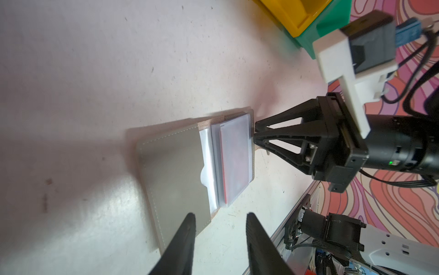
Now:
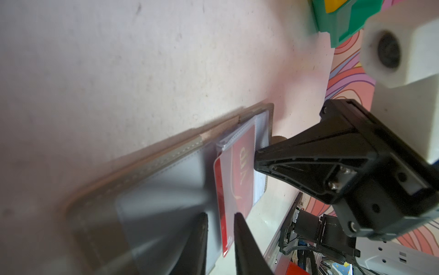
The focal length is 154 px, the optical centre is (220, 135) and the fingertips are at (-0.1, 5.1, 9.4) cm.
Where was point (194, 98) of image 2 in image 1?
[185, 109]
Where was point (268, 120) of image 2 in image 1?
[250, 120]
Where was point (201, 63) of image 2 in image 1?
[187, 89]
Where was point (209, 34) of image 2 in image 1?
[192, 72]
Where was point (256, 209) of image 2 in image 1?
[249, 196]
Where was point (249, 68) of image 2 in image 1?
[224, 87]
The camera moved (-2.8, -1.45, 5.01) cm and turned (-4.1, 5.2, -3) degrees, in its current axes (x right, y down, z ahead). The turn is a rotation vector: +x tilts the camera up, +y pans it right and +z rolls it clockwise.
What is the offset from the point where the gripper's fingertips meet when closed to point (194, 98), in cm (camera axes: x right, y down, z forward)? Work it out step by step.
In image 1: (185, 109)
Lens distortion: small
Without the rotation = (185, 109) rotated by (4.1, -5.2, 3) degrees = (171, 94)
Shift in x = 171 - 194 = -23 px
Pixels from centre = 171 - 220 = -49 px
Depth = (focal length · move right - pixels from centre · move ahead) / shift = (154 · (-2.8) - (-49) · 5.01) / (-23) = (-431.2 - (-245.49)) / (-23) = -185.71 / (-23) = 8.1 cm
Right of the camera ≈ -1.3 cm
Down from the camera ≈ -1.8 cm
Offset = (right, down, depth) - fingertips = (-1.3, -1.8, 8.1) - (-0.1, 5.1, 9.4) = (-1.2, -6.9, -1.3) cm
If I closed now, would that point be between the fingertips? no
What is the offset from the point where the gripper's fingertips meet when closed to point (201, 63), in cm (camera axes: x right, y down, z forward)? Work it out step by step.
In image 1: (187, 89)
Lens distortion: small
Without the rotation = (187, 89) rotated by (4.1, -5.2, 3) degrees = (174, 73)
Shift in x = 174 - 201 = -27 px
Pixels from centre = 174 - 220 = -46 px
Depth = (focal length · move right - pixels from centre · move ahead) / shift = (154 · (-2.8) - (-46) · 5.01) / (-27) = (-431.2 - (-230.46)) / (-27) = -200.74 / (-27) = 7.4 cm
Right of the camera ≈ -0.9 cm
Down from the camera ≈ -3.3 cm
Offset = (right, down, depth) - fingertips = (-0.9, -3.3, 7.4) - (-0.1, 5.1, 9.4) = (-0.8, -8.4, -2.0) cm
If I closed now, would that point be between the fingertips? no
